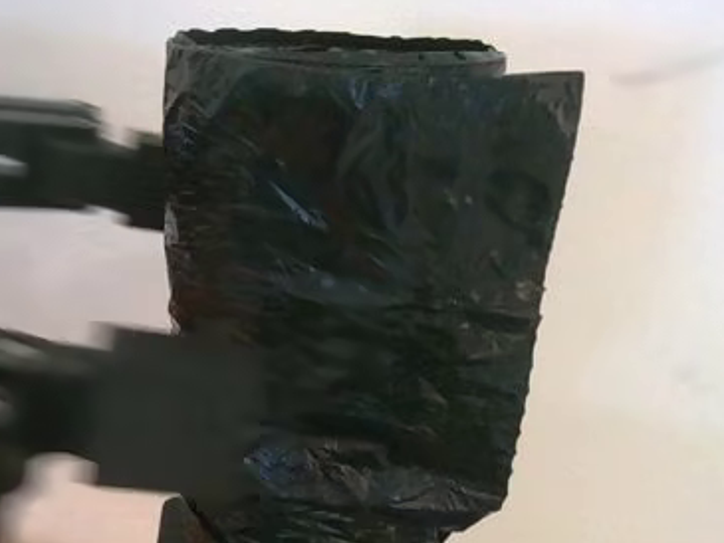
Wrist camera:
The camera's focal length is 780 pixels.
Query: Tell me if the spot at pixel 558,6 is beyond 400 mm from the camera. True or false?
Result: false
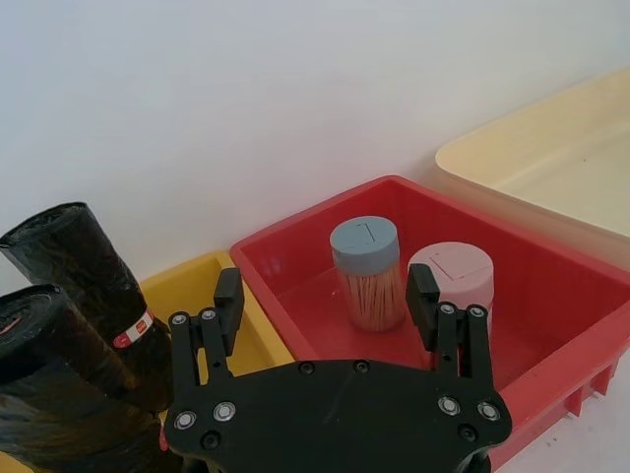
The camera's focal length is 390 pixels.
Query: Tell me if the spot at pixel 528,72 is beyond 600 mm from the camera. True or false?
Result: false
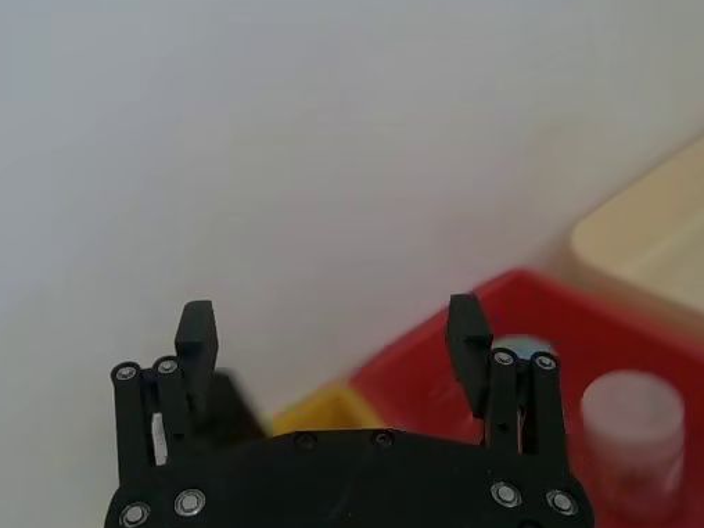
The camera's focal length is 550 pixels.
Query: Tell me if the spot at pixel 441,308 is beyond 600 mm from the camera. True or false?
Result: false
